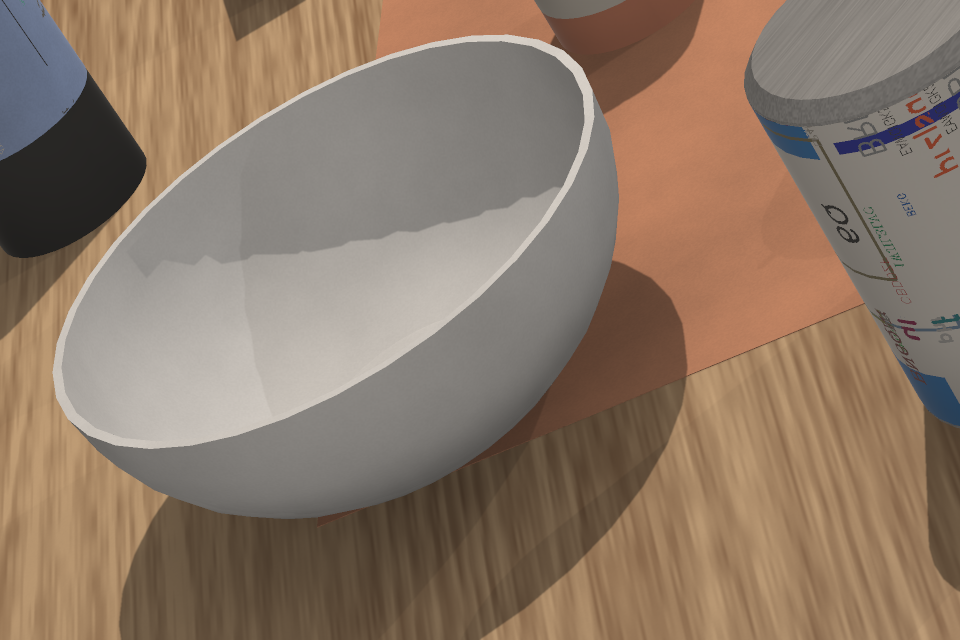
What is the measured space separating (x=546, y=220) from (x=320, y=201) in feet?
0.51

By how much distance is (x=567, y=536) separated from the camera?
3.350 ft

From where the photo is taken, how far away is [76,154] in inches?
51.20

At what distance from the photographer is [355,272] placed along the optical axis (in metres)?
1.16

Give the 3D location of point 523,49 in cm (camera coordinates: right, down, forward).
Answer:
(1.3, -7.9, 110.6)

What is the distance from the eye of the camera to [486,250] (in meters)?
1.14

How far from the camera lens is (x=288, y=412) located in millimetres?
1007

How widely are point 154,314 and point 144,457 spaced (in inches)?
4.31

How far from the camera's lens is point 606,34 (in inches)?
47.98

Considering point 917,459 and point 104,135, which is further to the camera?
point 104,135

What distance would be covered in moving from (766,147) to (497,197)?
0.08m

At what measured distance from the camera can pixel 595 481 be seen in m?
1.03

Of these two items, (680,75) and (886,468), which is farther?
(680,75)

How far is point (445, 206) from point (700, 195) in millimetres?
80

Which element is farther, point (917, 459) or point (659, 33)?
point (659, 33)

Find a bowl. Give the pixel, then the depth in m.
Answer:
(351,284), 1.155 m

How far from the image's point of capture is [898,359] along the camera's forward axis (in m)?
0.97

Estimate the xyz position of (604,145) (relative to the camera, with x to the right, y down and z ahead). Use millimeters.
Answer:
(34, -48, 1052)
